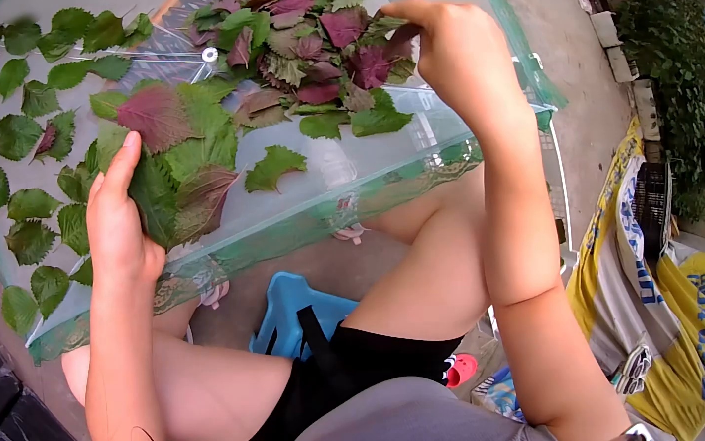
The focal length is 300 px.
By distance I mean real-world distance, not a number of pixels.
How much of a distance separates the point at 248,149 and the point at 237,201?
0.090m

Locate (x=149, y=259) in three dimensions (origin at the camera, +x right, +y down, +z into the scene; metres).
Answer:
(-0.149, 0.028, 0.186)

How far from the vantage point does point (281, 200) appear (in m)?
0.263

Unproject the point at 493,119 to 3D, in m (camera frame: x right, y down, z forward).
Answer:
(0.098, -0.068, 0.184)

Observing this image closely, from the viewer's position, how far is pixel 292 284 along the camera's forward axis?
2.377ft

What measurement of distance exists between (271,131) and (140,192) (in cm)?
19.1

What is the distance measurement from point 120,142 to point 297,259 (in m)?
0.626

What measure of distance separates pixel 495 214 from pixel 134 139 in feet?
0.981

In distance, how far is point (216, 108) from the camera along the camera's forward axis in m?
0.203

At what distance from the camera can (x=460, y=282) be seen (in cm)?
34.8

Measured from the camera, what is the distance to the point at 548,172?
2.241ft

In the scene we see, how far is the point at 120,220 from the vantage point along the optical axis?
0.155m

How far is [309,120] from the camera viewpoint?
0.352 meters

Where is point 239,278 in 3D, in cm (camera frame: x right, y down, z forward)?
(-28.4, 14.7, 72.0)

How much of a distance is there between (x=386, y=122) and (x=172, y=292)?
28.1 centimetres

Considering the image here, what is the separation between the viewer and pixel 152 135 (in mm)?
186

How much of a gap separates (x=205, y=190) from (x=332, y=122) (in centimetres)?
19.0

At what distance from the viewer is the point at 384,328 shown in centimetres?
42.1
